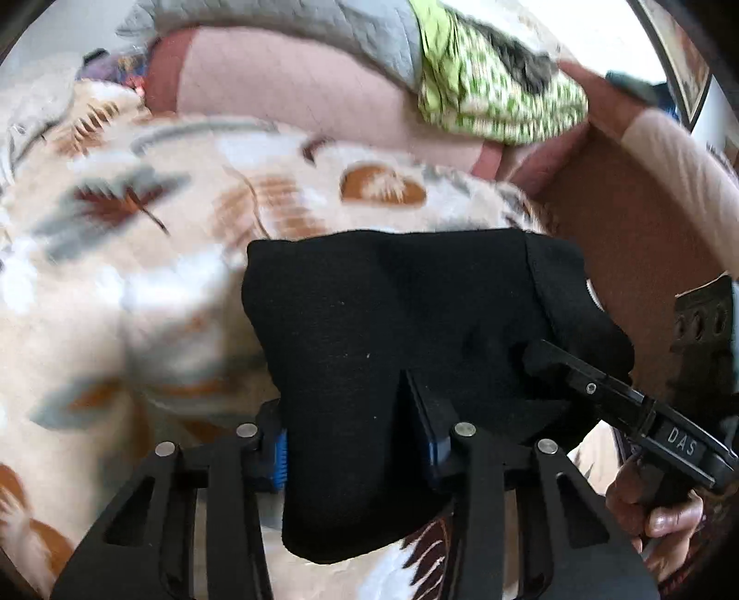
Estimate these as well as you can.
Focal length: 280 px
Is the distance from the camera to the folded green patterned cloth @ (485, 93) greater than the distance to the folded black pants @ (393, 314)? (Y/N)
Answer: Y
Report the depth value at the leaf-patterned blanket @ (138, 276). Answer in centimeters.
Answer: 15.8cm or so.
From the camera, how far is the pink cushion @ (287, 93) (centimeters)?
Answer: Around 38.0cm.
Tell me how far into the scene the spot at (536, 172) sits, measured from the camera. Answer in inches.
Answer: 22.9in, roughly.
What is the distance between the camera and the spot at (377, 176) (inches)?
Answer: That's 14.8in.
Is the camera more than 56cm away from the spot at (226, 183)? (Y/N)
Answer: N
